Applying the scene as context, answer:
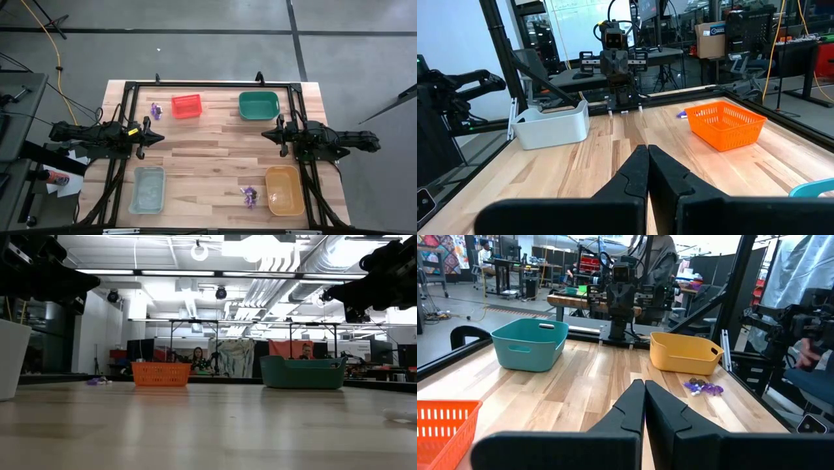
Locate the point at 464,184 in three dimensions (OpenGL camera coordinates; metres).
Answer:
(-0.354, -0.144, -0.446)

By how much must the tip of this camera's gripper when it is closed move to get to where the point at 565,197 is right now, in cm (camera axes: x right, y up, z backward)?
(-12.2, -12.1, -25.6)

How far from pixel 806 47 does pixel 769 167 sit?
9.095 ft

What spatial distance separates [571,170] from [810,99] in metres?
3.43

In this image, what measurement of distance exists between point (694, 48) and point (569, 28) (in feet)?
5.82

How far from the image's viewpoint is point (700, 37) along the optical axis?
2.27m

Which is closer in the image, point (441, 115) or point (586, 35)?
point (441, 115)

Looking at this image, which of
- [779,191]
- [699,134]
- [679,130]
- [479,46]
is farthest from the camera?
[479,46]

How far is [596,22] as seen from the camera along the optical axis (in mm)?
3001

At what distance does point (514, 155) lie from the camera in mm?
545

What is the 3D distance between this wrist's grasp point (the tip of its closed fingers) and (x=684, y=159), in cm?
33.8

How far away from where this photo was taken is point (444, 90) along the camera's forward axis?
69.9 cm

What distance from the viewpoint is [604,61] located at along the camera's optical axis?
53.7 cm

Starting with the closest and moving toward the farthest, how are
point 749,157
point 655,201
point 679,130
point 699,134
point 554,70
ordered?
1. point 655,201
2. point 749,157
3. point 699,134
4. point 679,130
5. point 554,70

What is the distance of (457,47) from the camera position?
8.170 ft

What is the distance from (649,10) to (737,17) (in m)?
1.32

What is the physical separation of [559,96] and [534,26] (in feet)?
10.64

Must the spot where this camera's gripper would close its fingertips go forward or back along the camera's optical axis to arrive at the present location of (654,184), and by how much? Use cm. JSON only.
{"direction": "back", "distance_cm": 2.5}

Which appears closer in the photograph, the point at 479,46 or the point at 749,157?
the point at 749,157

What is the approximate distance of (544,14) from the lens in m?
3.30

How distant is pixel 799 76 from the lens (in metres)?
3.47

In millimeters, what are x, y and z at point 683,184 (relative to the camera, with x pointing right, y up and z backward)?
(17, -21, -65)

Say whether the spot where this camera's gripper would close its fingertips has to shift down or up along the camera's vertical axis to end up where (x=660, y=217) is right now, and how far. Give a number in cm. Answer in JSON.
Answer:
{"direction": "down", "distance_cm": 1.9}

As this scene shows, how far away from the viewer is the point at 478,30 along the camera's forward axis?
109.92 inches

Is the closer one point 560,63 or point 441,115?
point 441,115

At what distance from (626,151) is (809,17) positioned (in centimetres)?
458.7

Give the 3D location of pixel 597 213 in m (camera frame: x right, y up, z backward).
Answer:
(-0.005, -0.016, -0.034)
